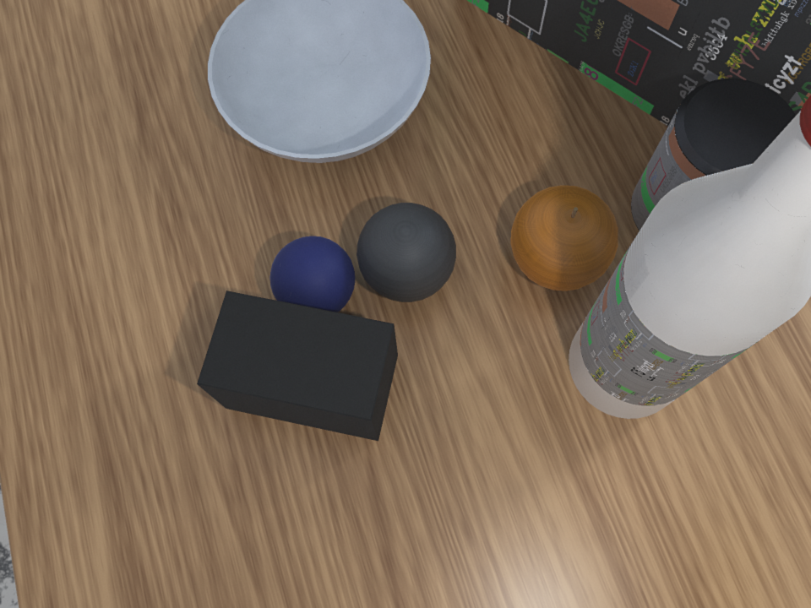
**Judging by depth only, is the bowl @ [318, 74] nearer to the viewer than the ball @ [406, 252]? Answer in JSON.**
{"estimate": false}

**What's the z-distance of point [756, 225] from the camera? Answer in centimetres. Answer in JSON.**
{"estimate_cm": 28.1}

**So how far is the bowl @ [318, 74] from the ball @ [406, 252]? Answer in centimetres. Answer in JSON.**
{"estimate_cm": 20.2}

**What's the front-to-back distance from point [668, 3] to point [491, 144], relative to the camera? Answer in centimetres. Answer in JSON.**
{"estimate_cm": 8.9}

**If I'm looking through this camera, how far away is the box @ [301, 365]? Answer in centimetres. Answer in JSON.**
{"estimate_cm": 43.9}

**Which sits closer to the camera, point [450, 267] or point [623, 127], in this frame? Answer in JSON.**
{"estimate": "point [450, 267]"}

**Find the distance between point [734, 578] and the camera. Answer in centimetres. Answer in JSON.**
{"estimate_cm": 45.8}

**Depth to point [273, 150], please. Answer in centimetres. Answer in JSON.**
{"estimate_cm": 51.3}

